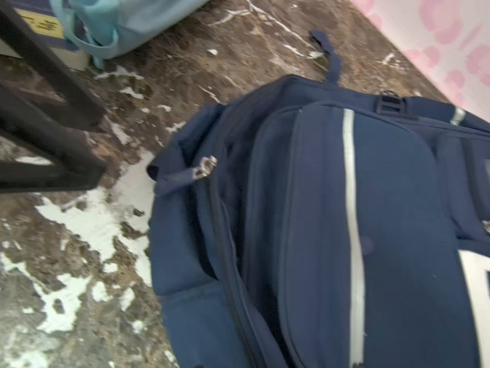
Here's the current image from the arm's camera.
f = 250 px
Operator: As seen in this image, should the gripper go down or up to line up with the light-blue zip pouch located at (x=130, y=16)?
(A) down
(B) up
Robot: B
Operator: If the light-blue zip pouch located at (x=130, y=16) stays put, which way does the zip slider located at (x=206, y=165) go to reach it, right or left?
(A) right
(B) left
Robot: B
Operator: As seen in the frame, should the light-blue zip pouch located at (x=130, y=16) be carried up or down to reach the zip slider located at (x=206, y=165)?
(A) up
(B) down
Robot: B
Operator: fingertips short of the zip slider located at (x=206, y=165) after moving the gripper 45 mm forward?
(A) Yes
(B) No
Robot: A
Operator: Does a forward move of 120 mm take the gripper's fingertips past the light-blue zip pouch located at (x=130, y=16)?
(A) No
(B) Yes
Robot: A
